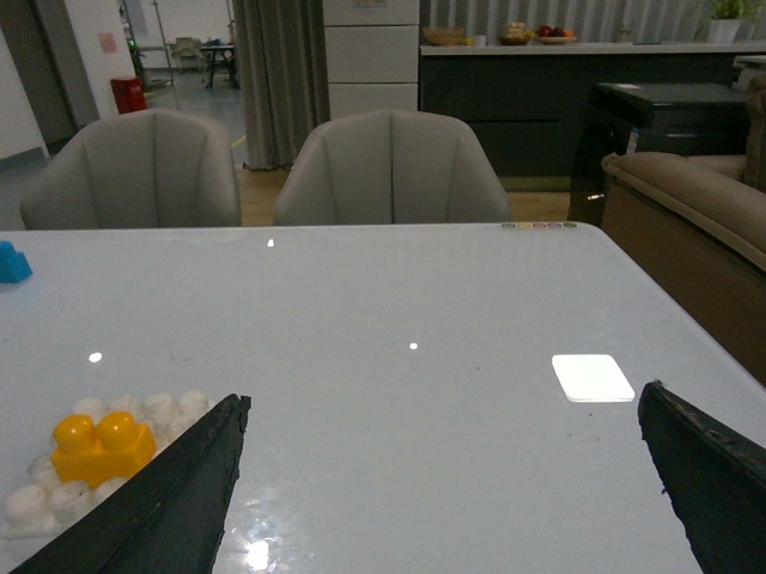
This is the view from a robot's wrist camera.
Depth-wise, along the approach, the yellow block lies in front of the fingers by 18.0 cm.
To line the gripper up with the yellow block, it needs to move 22.7 cm to the left.
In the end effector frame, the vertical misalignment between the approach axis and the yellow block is 21.7 cm down.
